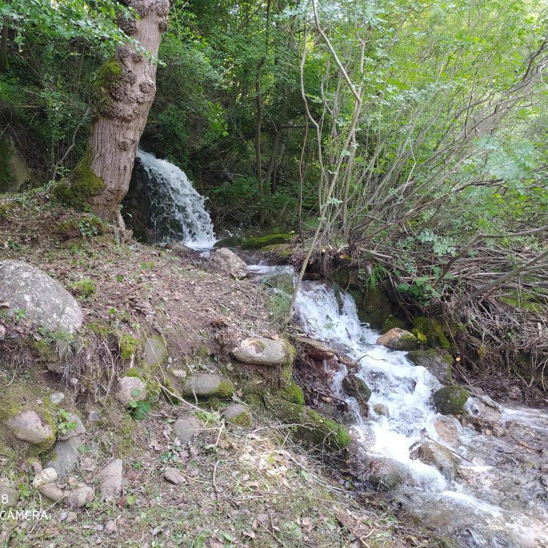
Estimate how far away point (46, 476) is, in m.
2.711
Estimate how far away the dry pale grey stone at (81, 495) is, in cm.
267.4
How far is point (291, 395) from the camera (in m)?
4.375
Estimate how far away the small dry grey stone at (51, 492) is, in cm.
263.9
